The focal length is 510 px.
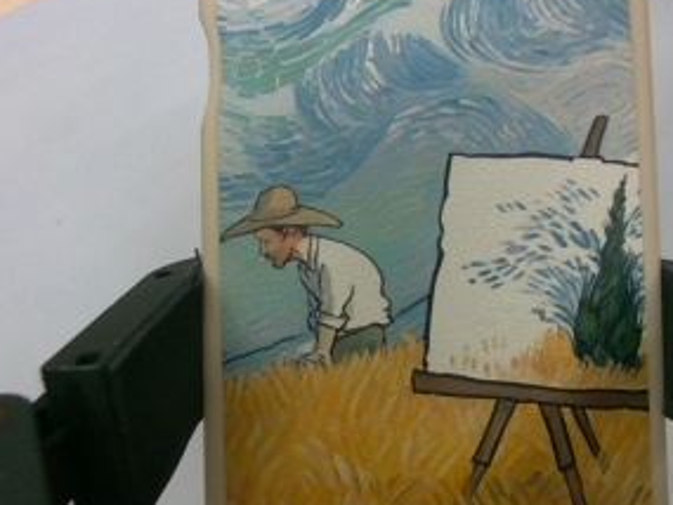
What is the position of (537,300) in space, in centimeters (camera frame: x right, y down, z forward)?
(3.0, 0.7, 7.5)

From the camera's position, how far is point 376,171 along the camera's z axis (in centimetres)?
7.9

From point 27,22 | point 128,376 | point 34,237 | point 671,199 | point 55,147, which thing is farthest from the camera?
point 27,22

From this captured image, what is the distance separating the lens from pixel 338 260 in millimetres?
79

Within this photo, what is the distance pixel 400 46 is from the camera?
0.079 metres

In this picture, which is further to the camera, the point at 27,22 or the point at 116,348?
the point at 27,22

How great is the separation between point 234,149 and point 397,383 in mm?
44

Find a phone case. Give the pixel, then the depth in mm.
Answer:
(423, 260), 77 mm

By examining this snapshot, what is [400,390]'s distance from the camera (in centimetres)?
7.6

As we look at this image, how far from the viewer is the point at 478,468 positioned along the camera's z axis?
0.244 feet

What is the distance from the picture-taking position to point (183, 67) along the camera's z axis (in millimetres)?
269

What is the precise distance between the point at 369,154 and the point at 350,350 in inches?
1.18

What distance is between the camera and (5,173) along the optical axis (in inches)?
9.74

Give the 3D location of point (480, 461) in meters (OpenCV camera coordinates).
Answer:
(0.021, 0.031, 0.074)

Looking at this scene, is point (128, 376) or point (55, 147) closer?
point (128, 376)

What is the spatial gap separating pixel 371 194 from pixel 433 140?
0.042ft

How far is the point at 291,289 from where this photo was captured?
79 mm

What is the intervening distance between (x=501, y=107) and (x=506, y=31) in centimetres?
1.2
